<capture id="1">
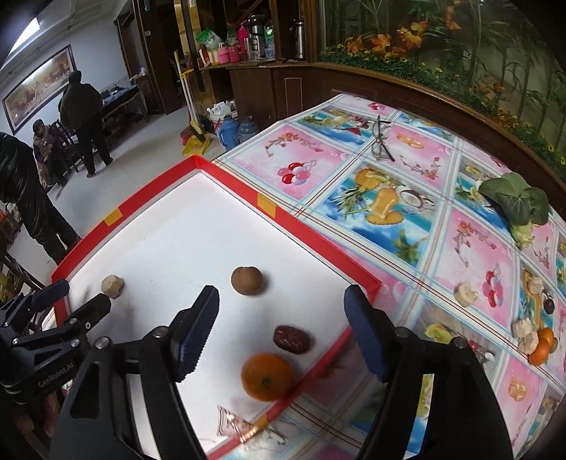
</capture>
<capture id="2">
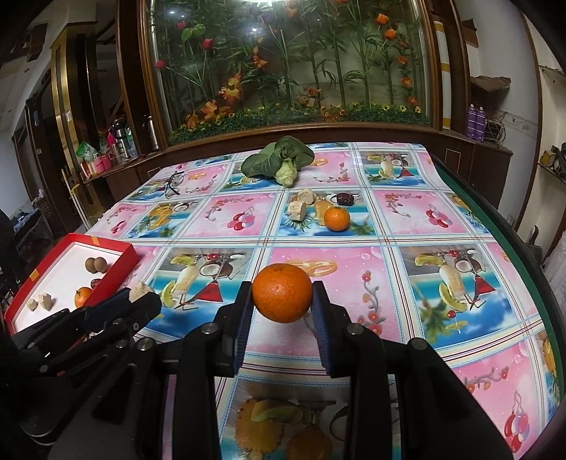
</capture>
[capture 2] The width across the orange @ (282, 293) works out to 2.9cm.
